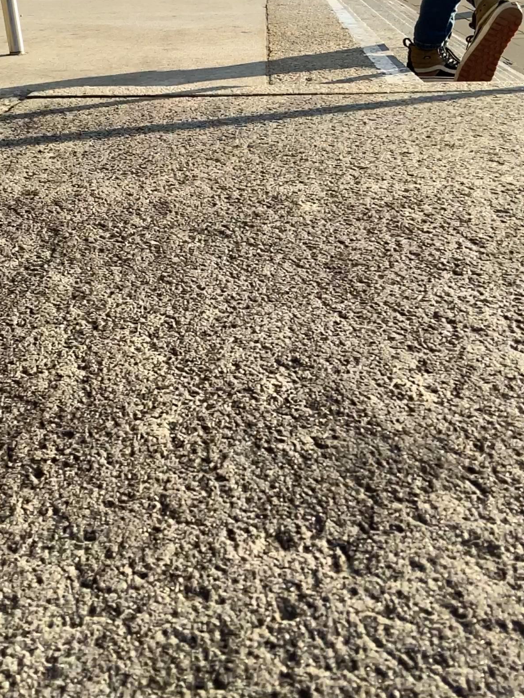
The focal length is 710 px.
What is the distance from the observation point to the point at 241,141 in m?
1.04

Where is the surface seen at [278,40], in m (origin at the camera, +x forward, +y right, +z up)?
(2.24, 0.05, 0.99)

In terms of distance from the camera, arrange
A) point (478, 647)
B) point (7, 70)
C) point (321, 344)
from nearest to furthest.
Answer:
1. point (478, 647)
2. point (321, 344)
3. point (7, 70)

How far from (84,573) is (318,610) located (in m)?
0.12

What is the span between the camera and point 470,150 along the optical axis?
3.22 ft

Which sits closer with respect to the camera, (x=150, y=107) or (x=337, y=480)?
(x=337, y=480)

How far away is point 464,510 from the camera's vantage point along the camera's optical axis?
0.41 metres

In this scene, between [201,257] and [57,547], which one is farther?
[201,257]

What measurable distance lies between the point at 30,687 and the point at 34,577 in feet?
0.19

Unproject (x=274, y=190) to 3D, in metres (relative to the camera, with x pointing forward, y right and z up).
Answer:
(0.83, 0.01, 0.19)

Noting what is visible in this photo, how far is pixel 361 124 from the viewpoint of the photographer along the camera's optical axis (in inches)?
44.6

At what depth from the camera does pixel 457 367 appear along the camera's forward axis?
523mm

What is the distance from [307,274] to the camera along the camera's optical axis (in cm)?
65

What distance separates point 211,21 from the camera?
8.64 ft

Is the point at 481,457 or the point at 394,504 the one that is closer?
the point at 394,504

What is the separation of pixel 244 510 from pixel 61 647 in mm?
121

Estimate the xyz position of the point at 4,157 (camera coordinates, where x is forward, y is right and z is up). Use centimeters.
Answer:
(99, -37, 27)

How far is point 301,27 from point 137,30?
0.58 m

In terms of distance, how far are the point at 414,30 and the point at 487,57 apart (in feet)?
0.90

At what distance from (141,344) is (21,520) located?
0.62 ft

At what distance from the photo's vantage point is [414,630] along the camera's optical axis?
34cm

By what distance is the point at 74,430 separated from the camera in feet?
1.53

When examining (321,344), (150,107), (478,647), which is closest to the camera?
(478,647)
